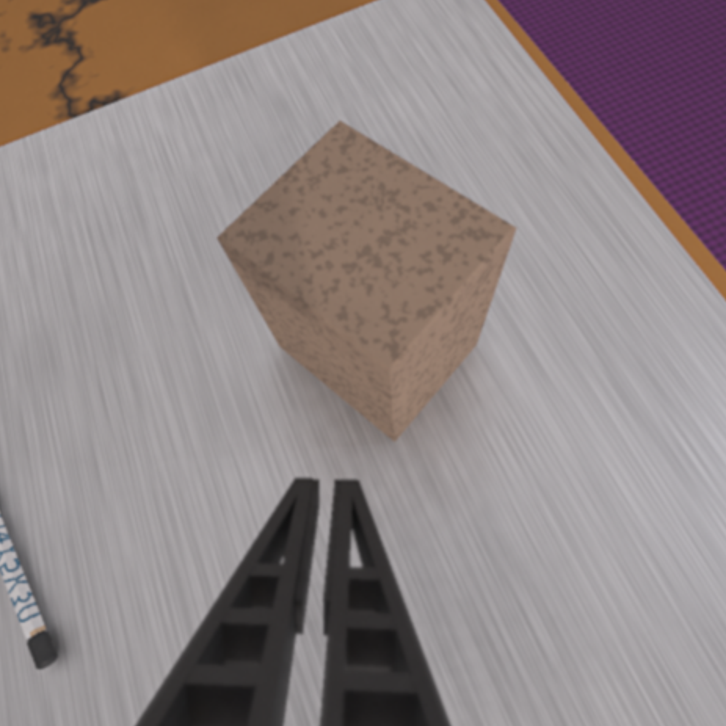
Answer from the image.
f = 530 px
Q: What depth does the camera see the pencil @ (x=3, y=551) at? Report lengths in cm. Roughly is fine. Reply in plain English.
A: Along the camera's viewing axis, the pencil @ (x=3, y=551) is 20 cm out.
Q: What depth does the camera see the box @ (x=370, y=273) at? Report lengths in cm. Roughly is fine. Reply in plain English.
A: Along the camera's viewing axis, the box @ (x=370, y=273) is 14 cm out.
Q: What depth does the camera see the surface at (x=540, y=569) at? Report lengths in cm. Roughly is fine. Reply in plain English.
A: Along the camera's viewing axis, the surface at (x=540, y=569) is 20 cm out.
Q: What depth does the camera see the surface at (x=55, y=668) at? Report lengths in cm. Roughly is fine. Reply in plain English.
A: Along the camera's viewing axis, the surface at (x=55, y=668) is 19 cm out.
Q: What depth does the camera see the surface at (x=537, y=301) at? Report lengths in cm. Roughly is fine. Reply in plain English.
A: Along the camera's viewing axis, the surface at (x=537, y=301) is 23 cm out.
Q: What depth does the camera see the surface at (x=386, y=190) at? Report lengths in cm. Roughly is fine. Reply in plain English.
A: Along the camera's viewing axis, the surface at (x=386, y=190) is 15 cm out.
